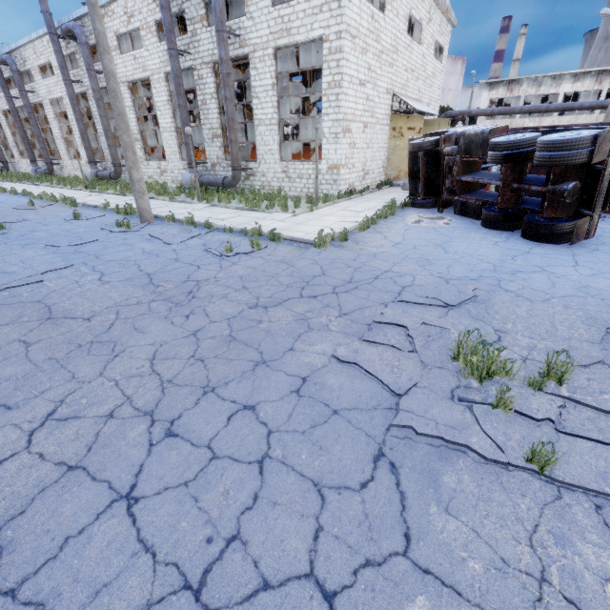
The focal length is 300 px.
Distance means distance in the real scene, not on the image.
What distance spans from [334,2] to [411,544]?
18.1 meters

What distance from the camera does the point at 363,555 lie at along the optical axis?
2.13 metres

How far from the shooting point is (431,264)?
726cm

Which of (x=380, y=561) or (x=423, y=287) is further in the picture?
(x=423, y=287)

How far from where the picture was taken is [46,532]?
2.29 m

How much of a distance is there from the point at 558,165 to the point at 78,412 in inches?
426

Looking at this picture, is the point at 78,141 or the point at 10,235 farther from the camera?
the point at 78,141

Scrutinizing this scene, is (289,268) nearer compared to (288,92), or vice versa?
(289,268)

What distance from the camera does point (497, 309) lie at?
205 inches

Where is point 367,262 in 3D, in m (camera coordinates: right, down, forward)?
(1.53, -1.04, 7.45)

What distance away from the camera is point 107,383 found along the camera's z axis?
148 inches

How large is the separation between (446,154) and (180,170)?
18400 millimetres

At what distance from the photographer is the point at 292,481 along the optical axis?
8.55 feet

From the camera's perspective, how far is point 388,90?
59.2 feet

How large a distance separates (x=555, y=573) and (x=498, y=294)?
456 centimetres

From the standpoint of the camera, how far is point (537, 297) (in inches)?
221

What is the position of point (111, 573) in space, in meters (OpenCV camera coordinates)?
(-1.31, 1.82, 2.06)

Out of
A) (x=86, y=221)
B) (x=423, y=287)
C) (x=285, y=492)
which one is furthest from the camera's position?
(x=86, y=221)

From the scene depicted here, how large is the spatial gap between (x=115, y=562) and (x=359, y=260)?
6.74m

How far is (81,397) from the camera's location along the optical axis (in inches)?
139

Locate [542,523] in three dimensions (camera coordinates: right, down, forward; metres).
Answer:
(1.78, 1.64, 2.29)

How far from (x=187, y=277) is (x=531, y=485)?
6.53 m

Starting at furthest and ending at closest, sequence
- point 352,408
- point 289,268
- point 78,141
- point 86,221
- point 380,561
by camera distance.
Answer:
point 78,141 → point 86,221 → point 289,268 → point 352,408 → point 380,561
